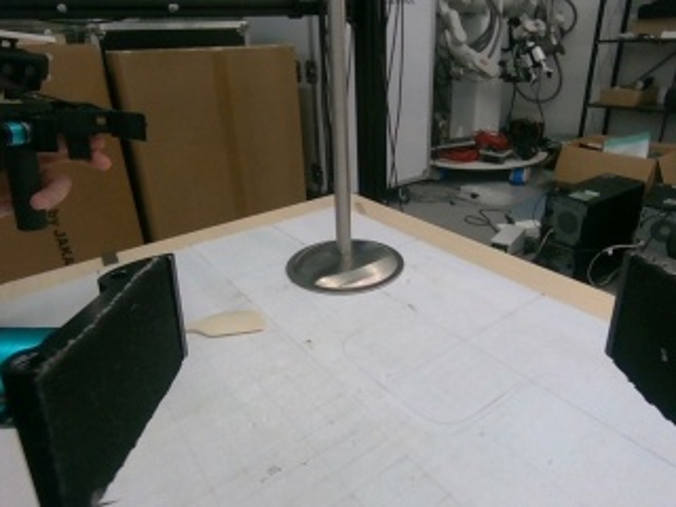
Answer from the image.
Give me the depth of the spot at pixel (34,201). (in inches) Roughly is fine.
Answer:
I'd say 15in.
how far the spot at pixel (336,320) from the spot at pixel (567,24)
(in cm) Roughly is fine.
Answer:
Somewhere around 351cm.
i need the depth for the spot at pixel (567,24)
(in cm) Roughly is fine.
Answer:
It's 313cm away.
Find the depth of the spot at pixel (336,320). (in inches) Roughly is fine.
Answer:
I'd say 19in.
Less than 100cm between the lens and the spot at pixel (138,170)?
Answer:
no
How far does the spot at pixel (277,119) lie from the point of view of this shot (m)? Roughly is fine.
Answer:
The depth is 2.19m.
